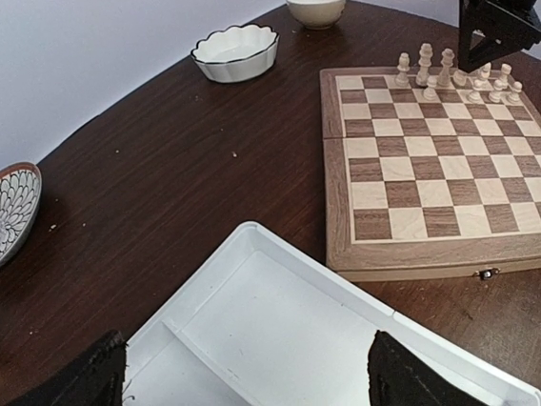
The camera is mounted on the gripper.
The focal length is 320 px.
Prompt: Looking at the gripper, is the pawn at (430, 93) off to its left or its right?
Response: right

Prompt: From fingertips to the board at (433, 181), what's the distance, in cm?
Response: 24.3

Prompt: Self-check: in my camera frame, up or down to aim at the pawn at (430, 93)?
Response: up

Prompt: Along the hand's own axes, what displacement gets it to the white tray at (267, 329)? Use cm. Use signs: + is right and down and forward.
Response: [1.5, 11.0, 10.3]

